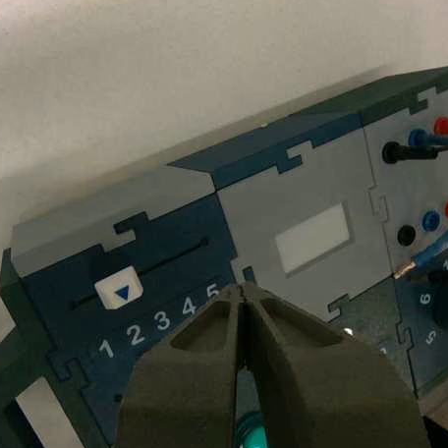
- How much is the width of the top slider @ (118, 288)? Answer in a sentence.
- The width of the top slider @ (118, 288) is 2.0 centimetres.
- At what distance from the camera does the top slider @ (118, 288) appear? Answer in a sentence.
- Looking through the camera, the top slider @ (118, 288) is about 19.9 centimetres away.
